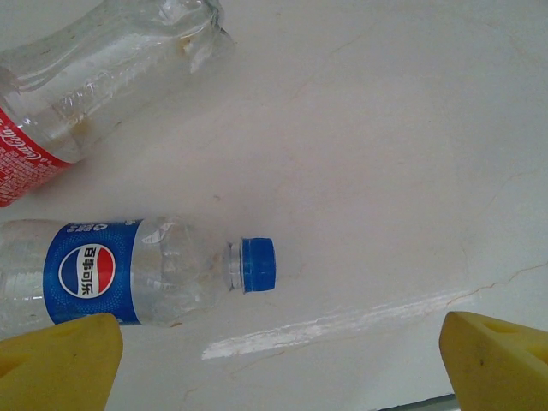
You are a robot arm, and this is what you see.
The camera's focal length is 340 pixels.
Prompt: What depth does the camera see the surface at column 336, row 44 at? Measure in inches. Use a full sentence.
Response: Judging by eye, the surface at column 336, row 44 is 8.9 inches from the camera.

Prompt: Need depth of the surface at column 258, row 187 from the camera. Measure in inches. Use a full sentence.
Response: The surface at column 258, row 187 has a depth from the camera of 8.8 inches.

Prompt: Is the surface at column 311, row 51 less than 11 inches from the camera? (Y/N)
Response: Y.

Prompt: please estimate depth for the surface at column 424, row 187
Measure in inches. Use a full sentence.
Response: The surface at column 424, row 187 is at a depth of 9.1 inches.

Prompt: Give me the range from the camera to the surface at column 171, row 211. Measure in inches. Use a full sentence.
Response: The depth of the surface at column 171, row 211 is 8.7 inches.

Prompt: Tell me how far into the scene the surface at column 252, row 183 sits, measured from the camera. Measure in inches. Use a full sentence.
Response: The scene depth at the surface at column 252, row 183 is 8.8 inches.

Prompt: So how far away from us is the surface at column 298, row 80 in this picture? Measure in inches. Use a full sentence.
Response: From the viewpoint of this photo, the surface at column 298, row 80 is 8.9 inches away.

